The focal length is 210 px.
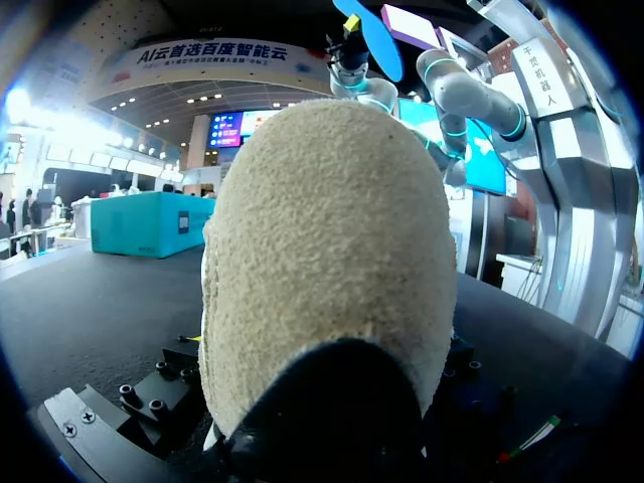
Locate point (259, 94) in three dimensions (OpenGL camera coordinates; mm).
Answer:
(-1806, 4504, -4933)

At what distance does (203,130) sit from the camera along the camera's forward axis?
5073 millimetres

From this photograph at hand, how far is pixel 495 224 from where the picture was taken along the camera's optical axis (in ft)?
4.995

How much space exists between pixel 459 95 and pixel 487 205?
1.747 m

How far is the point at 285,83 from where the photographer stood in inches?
175.90

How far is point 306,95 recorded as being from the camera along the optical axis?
514.8cm

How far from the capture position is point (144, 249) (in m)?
0.345

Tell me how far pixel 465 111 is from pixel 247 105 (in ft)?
22.857

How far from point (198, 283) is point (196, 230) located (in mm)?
329

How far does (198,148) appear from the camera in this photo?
507.8cm

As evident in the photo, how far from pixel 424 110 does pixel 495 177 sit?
2.739 feet

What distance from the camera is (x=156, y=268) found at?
0.294 metres

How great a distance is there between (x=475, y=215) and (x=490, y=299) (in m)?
1.874

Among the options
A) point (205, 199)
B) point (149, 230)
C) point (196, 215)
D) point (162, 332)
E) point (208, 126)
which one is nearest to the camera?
point (162, 332)

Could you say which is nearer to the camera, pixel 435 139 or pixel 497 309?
pixel 497 309

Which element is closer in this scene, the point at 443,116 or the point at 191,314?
the point at 191,314

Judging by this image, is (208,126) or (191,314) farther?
(208,126)

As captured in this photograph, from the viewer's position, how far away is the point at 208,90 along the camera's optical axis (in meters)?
4.209

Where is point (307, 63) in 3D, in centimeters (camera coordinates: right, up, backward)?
(-33.4, 475.9, -403.0)

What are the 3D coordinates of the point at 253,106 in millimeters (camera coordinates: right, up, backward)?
(-2115, 4420, -5418)

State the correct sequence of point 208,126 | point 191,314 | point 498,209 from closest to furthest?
point 191,314
point 498,209
point 208,126

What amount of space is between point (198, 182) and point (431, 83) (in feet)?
19.033

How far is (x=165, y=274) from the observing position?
0.272 metres
